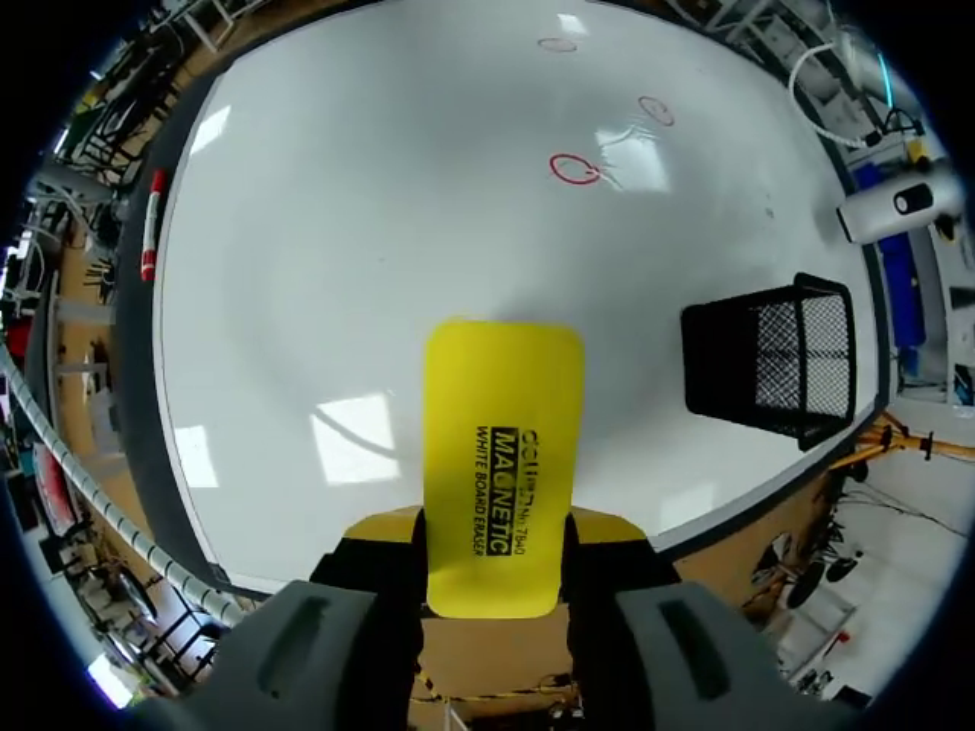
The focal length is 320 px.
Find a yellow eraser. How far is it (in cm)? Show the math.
Pixel: (503, 389)
Endpoints: (424, 468), (573, 472)
Size in pixels = sqrt((573 - 424)^2 + (472 - 468)^2) = 149 px
Physical size: about 4.7 cm
Depth = focal length * physical size / size in pixels = 320 * 4.7 / 149 = 10.1 cm
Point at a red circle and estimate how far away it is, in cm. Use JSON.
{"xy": [564, 156], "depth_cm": 17.3}
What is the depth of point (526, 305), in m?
0.176
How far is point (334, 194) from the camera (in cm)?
16.4
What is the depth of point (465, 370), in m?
0.095
